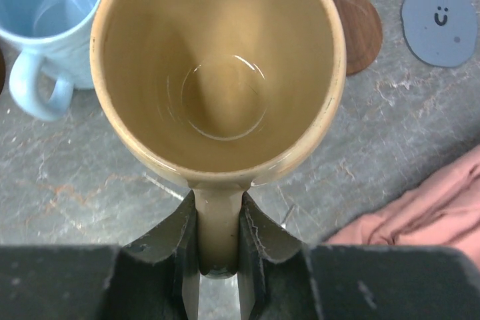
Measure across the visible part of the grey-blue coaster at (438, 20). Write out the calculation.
True size ≈ 7.9 cm
Edge pixels: (404, 33), (476, 33)
Size in pixels = 476 - 404 = 72 px
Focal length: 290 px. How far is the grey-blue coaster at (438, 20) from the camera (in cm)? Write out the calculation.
Distance from the camera = focal length · true size / size in pixels = 290 · 7.9 / 72 = 31.8 cm
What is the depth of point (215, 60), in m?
0.15
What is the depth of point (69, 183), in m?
0.27
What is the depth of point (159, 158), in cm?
9.7
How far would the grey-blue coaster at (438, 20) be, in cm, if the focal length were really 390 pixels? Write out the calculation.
Distance from the camera = focal length · true size / size in pixels = 390 · 7.9 / 72 = 42.8 cm
